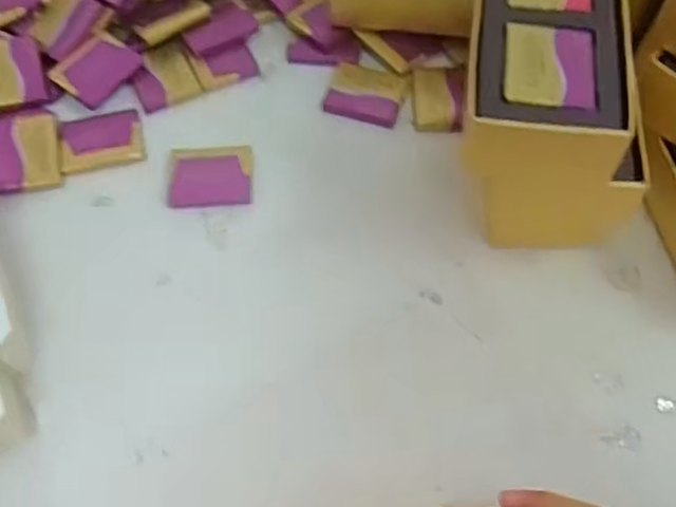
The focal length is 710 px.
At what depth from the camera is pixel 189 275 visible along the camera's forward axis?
1.046 feet

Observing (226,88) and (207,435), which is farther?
(226,88)

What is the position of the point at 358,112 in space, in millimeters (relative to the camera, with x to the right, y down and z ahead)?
(10, -72, 361)

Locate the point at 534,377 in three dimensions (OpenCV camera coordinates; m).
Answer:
(0.081, 0.051, 0.291)

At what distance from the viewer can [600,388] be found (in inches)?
11.40

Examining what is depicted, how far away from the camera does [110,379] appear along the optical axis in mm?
292

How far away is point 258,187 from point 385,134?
0.227ft

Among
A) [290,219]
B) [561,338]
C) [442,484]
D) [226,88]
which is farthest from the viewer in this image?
[226,88]

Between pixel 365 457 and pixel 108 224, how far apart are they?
0.521ft

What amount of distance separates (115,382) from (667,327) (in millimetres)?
231

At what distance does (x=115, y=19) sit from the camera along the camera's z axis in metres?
0.381

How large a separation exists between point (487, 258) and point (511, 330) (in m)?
0.035

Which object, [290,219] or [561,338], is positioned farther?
[290,219]

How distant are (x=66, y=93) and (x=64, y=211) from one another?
75 mm

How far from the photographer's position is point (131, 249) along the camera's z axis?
1.060 feet

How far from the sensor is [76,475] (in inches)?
10.76

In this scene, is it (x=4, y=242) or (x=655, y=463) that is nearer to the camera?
(x=655, y=463)

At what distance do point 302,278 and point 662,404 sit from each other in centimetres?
15.9

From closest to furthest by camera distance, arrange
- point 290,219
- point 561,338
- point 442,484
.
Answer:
1. point 442,484
2. point 561,338
3. point 290,219

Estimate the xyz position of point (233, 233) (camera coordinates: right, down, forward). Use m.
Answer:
(-0.048, -0.009, 0.330)

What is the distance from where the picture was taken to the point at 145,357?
0.298 metres

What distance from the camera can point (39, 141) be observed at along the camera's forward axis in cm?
34.7

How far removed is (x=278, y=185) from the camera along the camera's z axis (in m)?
0.341
